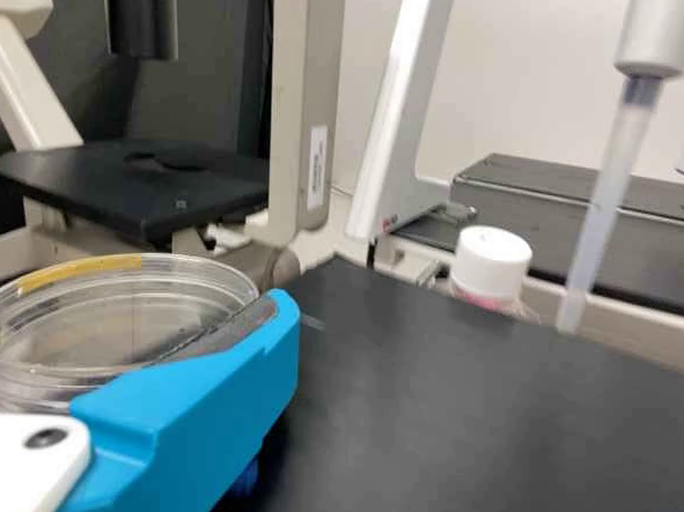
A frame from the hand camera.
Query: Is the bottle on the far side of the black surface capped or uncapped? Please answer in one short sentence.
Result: The bottle is capped.
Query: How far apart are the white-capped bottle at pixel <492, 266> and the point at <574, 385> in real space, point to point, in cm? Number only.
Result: 7.8
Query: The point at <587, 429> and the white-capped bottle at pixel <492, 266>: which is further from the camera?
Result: white-capped bottle at pixel <492, 266>
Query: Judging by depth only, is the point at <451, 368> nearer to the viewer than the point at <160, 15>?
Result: yes
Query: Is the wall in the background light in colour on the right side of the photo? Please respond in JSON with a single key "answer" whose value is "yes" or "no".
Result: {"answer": "yes"}
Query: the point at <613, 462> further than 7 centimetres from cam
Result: yes
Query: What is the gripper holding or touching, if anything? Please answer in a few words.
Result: A clear round dish
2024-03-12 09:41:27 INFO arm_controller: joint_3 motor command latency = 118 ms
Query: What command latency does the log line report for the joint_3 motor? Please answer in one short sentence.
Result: The reported command latency for the joint_3 motor is 118 ms.
